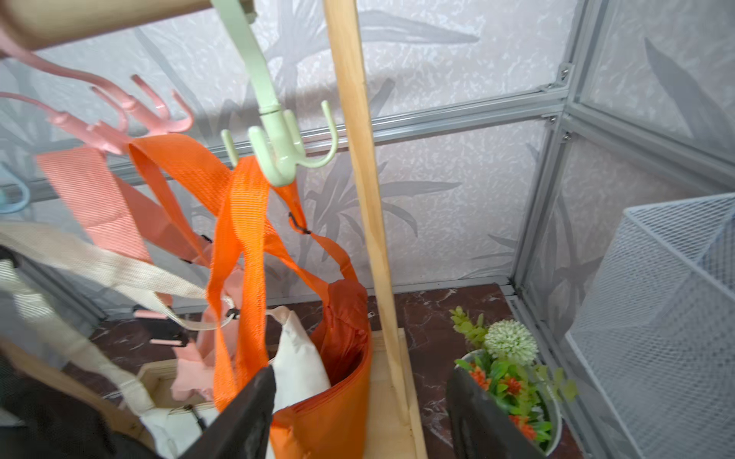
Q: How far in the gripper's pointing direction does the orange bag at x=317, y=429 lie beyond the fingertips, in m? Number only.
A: 0.087
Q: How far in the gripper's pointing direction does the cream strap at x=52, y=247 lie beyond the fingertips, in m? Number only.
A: 0.131
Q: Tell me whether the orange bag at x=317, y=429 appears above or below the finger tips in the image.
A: below
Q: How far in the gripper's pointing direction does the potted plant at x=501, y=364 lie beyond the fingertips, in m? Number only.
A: 0.154
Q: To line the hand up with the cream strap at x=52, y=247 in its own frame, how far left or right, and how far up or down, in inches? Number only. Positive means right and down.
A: [-10.6, 1.0]
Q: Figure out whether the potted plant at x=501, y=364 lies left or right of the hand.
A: right
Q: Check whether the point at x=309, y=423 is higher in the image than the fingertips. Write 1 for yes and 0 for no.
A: 0
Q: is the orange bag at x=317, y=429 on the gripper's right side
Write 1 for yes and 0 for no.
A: 0
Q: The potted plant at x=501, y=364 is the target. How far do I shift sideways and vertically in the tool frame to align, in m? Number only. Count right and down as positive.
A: [0.173, 0.190]
